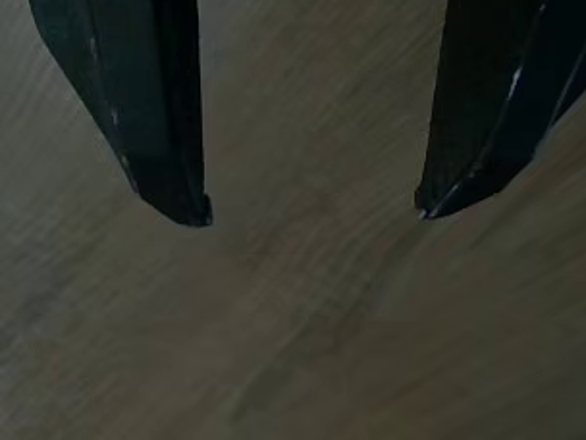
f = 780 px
> Guess how far the spot at pixel x=205, y=346 is from the lens. (Unit: centimeters)
32.3cm.
> Compared with the spot at pixel x=378, y=394, is the spot at pixel x=120, y=16 closer to the camera? Yes or no?
Yes.
> Which is nearer in depth, the spot at pixel x=559, y=275 or the spot at pixel x=239, y=371?
The spot at pixel x=559, y=275.
> Let me know the depth of the spot at pixel x=68, y=232. (Unit: centimeters)
28.1cm.
> How long would a straight line from the spot at pixel x=378, y=394 to the spot at pixel x=559, y=275 be, in centimeters?
9.9cm.
> What's the 3D distance the spot at pixel x=334, y=207 to the spot at pixel x=120, y=16, in centimeters?
20.2cm.
> i need the depth for the spot at pixel x=334, y=207
(Unit: centimeters)
26.6cm.
